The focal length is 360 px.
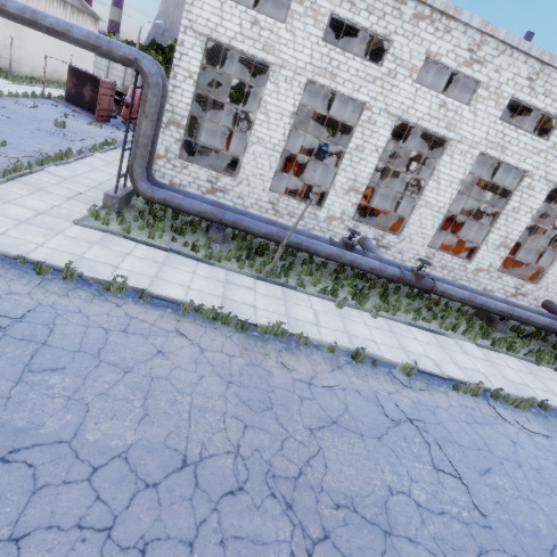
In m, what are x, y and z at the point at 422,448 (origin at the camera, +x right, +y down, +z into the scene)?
(3.07, 3.65, 7.85)

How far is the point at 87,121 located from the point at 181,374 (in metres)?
26.8

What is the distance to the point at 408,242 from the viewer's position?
768 inches

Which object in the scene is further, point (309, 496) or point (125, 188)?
point (125, 188)

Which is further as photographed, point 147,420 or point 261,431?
point 261,431

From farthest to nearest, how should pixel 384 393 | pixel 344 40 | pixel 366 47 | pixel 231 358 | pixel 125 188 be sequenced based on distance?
pixel 344 40
pixel 366 47
pixel 125 188
pixel 384 393
pixel 231 358

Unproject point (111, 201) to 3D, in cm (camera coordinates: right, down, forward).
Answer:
(-612, -281, 1319)

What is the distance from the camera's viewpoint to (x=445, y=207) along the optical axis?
1886 cm

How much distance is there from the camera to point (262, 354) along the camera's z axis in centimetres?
877

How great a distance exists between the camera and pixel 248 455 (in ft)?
20.0

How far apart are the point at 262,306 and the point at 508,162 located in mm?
15187

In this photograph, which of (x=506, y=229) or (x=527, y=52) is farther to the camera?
(x=506, y=229)

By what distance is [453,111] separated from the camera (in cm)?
1693

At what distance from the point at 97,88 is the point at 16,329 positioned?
96.5 feet

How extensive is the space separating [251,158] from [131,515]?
50.2ft

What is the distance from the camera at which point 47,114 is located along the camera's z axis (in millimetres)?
24252

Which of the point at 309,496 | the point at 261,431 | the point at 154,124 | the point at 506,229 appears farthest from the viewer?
the point at 506,229

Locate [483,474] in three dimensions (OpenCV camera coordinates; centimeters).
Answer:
(435, 418, 782)

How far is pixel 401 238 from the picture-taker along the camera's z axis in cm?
1941

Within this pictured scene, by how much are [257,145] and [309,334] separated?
406 inches

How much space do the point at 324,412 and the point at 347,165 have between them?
13.1 metres

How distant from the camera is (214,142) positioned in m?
33.9

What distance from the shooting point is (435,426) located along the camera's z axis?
8724 millimetres
